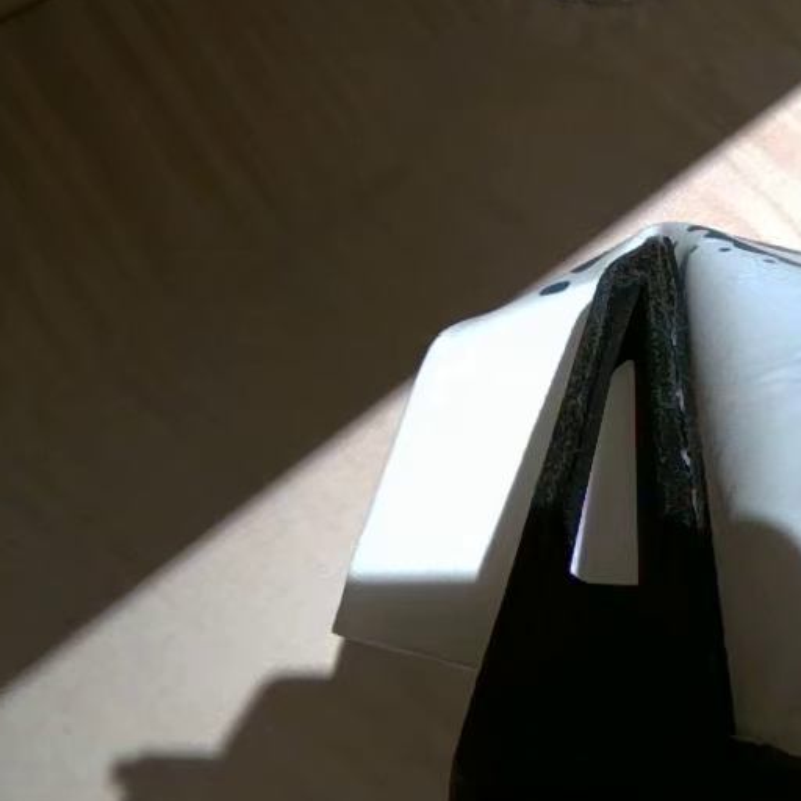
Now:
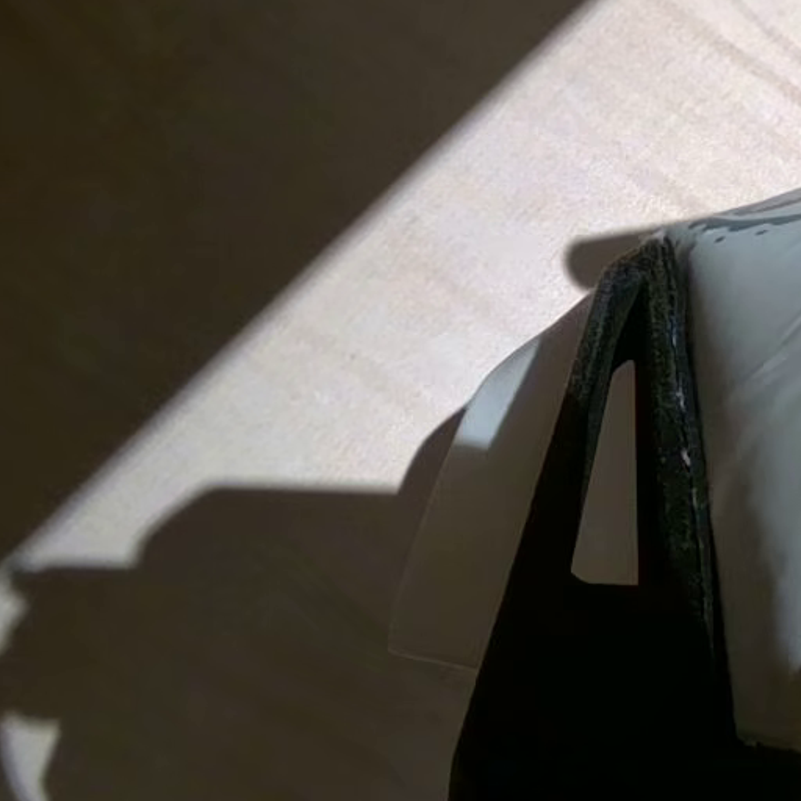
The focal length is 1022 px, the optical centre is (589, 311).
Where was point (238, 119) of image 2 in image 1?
[362, 267]
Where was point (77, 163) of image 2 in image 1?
[237, 288]
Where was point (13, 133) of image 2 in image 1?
[195, 262]
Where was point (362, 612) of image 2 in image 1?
[401, 671]
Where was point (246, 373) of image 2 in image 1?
[338, 464]
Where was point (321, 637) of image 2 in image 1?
[365, 686]
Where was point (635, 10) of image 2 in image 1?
[689, 208]
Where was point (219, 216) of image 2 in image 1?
[337, 340]
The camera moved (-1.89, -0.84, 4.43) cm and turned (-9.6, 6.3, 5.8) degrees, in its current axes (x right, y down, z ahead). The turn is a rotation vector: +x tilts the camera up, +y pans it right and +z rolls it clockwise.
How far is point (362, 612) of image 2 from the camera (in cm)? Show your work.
Same point in image 1: (401, 671)
Lens distortion: small
Without the rotation = (401, 671) rotated by (9.6, -6.3, -5.8) degrees = (322, 516)
Disparity in y = 516 − 612 = -96 px
Pixels from centre = 516 − 311 = 205 px
Depth = (focal length × move down − pixels from centre × move ahead) ÷ disparity = (1022 × (-0.84) − 205 × 4.43) ÷ (-96) = (-858.48 − 908.15) ÷ (-96) = -1766.63 ÷ (-96) = 18.4 cm
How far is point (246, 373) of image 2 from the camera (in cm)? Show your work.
Same point in image 1: (338, 464)
Lens distortion: small
Without the rotation = (338, 464) rotated by (9.6, -6.3, -5.8) degrees = (228, 325)
Disparity in y = 325 − 373 = -48 px
Pixels from centre = 325 − 311 = 14 px
Depth = (focal length × move down − pixels from centre × move ahead) ÷ disparity = (1022 × (-0.84) − 14 × 4.43) ÷ (-48) = (-858.48 − 62.02) ÷ (-48) = -920.5 ÷ (-48) = 19.2 cm
